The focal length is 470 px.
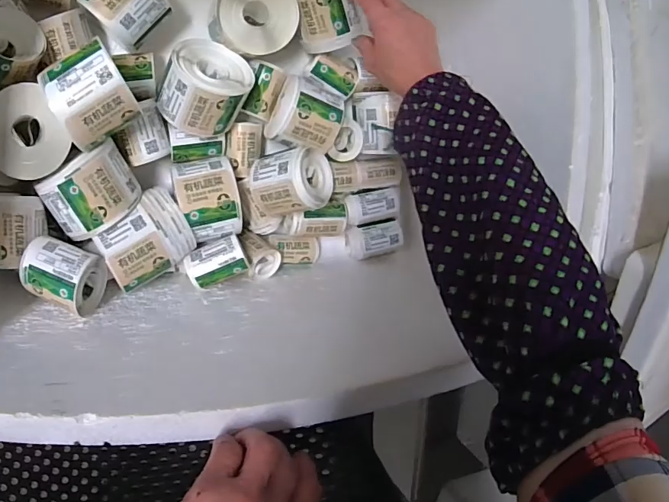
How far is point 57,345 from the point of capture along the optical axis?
13.00 inches

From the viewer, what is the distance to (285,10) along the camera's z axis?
0.448 metres

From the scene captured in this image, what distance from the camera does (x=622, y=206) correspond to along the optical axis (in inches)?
16.14

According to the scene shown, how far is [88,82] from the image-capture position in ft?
1.086

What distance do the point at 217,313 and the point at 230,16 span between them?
11.78 inches

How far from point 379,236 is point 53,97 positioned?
0.411m

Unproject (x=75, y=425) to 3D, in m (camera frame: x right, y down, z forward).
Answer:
(-0.160, 0.123, 0.257)

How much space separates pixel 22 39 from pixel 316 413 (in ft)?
1.388

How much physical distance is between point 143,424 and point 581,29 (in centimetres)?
45.9

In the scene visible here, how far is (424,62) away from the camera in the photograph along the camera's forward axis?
421 millimetres

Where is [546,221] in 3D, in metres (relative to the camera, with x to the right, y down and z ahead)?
(0.145, -0.015, 0.299)

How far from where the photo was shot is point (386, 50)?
1.337 feet

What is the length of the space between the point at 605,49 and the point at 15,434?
23.53 inches

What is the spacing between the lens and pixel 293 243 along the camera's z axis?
0.562m

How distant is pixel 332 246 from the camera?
633 millimetres

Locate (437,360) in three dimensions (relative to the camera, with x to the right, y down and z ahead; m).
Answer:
(0.084, 0.091, 0.369)

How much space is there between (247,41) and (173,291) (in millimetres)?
278

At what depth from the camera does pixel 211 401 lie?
30.0 centimetres
